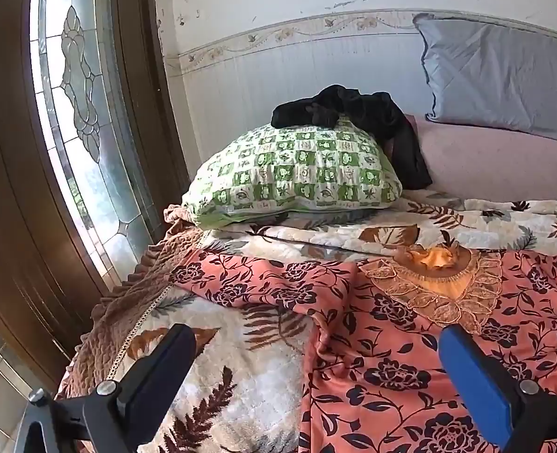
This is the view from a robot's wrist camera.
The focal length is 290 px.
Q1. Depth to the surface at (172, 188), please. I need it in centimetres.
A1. Looks like 117.0 centimetres.

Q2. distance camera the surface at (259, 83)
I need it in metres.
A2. Close to 1.015 metres.

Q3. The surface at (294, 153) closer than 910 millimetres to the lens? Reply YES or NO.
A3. YES

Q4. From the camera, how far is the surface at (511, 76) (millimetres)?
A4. Its depth is about 550 millimetres.

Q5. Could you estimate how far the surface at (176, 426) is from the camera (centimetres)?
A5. It's 27.7 centimetres away.

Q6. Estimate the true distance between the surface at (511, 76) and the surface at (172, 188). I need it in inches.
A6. Just about 52.0 inches.

